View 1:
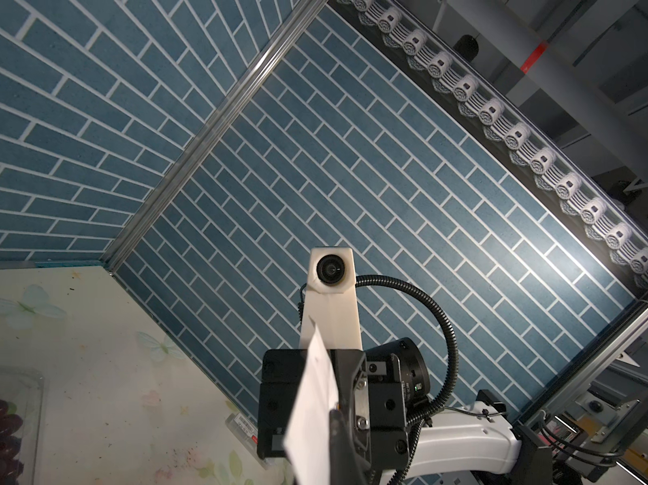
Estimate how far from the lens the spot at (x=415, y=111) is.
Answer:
Looks like 69.3 centimetres.
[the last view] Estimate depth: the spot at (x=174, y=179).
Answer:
Depth: 71.0 centimetres.
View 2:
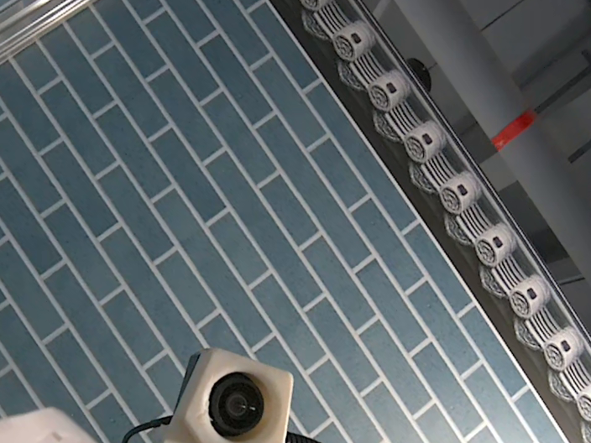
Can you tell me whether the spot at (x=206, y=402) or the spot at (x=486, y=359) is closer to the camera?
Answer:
The spot at (x=206, y=402), by the look of it.
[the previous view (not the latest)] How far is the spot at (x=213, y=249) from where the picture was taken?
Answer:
71.7 centimetres from the camera.
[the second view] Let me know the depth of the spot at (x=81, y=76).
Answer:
74.9 centimetres from the camera.
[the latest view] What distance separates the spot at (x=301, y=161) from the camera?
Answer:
Depth: 81.3 centimetres.
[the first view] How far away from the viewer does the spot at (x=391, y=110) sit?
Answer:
Close to 69.9 centimetres.
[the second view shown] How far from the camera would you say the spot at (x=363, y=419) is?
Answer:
The camera is 73.6 centimetres from the spot at (x=363, y=419).
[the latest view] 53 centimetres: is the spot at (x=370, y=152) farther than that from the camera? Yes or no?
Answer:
yes
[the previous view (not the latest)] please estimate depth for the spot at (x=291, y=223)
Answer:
It's about 70.4 centimetres away.
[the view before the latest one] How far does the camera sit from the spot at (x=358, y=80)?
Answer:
About 71.1 centimetres from the camera.
